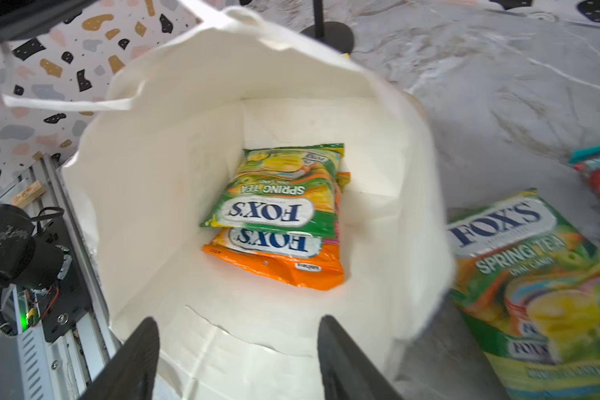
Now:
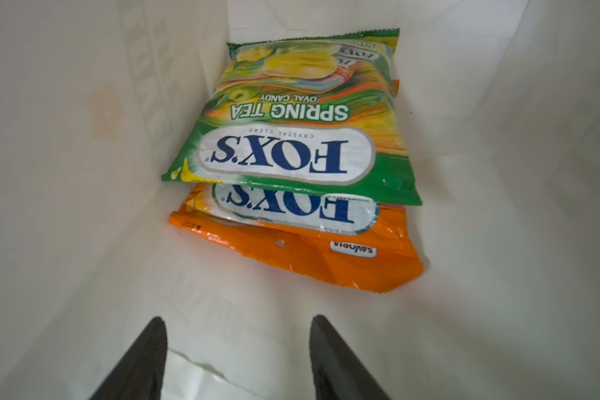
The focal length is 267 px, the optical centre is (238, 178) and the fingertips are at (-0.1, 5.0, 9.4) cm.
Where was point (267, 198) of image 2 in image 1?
[260, 238]
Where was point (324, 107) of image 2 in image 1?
[292, 187]
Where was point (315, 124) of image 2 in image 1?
[286, 196]
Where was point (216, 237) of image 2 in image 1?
[228, 258]
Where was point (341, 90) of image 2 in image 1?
[302, 178]
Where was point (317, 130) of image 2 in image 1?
[287, 199]
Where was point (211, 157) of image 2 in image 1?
[228, 213]
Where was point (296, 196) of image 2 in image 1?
[276, 236]
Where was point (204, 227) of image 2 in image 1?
[222, 253]
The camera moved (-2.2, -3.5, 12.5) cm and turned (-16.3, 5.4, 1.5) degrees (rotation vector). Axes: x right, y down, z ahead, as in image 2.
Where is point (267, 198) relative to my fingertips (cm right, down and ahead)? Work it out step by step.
Match in image 1: (260, 238)
Lens distortion: small, but non-square pixels can throw off triangulation
Depth by eye ~ 16.7 cm
Right of the camera = (x - centre x) * depth / focal length = (267 - 238) * 16.7 / 267 = 1.8 cm
Down from the camera = (y - centre y) * depth / focal length = (198 - 178) * 16.7 / 267 = 1.3 cm
Offset = (right, down, depth) - fingertips = (1.8, 1.3, 16.7) - (-0.1, 5.0, 9.4) = (1.9, -3.7, 7.3) cm
Is that point where the fingertips would close? no
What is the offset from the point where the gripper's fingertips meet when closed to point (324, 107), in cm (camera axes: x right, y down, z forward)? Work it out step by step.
Match in image 1: (292, 187)
Lens distortion: small
Corrected for the turn = (292, 187) rotated by (16.3, -5.4, -1.5) degrees = (267, 109)
Parallax in x = 267 - 324 = -57 px
Pixels from centre = 267 - 238 = 29 px
Depth = (focal length * move right - pixels from centre * move ahead) / parallax = (267 * (-2.2) - 29 * 12.5) / (-57) = (-587.4 - 362.5) / (-57) = -949.9 / (-57) = 16.7 cm
Right of the camera ~ 5.4 cm
Down from the camera ~ -4.2 cm
Offset = (right, down, depth) - fingertips = (5.4, -4.2, 16.7) - (-0.1, 5.0, 9.4) = (5.5, -9.2, 7.3) cm
Is that point where the fingertips would close? no
